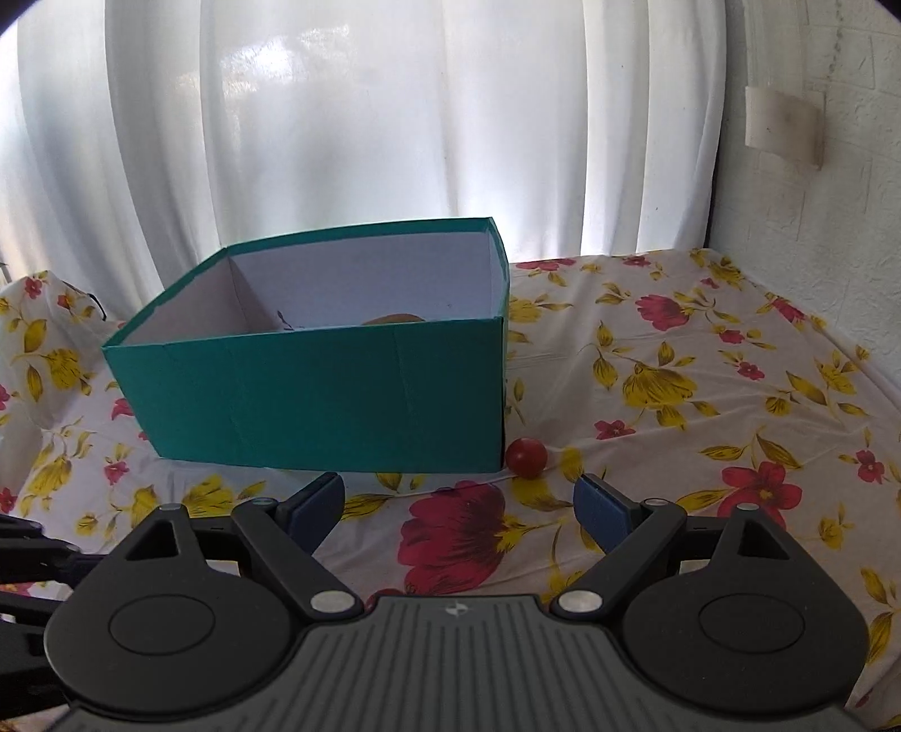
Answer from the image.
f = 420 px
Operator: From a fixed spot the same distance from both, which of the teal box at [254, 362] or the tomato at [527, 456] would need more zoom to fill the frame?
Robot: the tomato
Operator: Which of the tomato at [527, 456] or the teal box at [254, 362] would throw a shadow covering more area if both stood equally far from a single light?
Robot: the teal box
